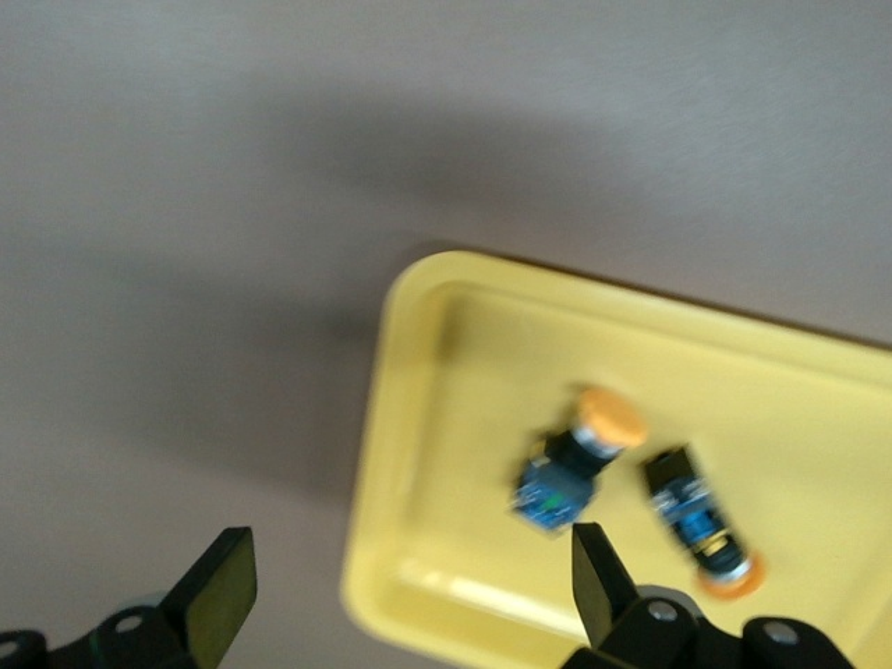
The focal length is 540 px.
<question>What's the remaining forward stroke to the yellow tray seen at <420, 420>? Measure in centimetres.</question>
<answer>Looks like 15.7 centimeters.</answer>
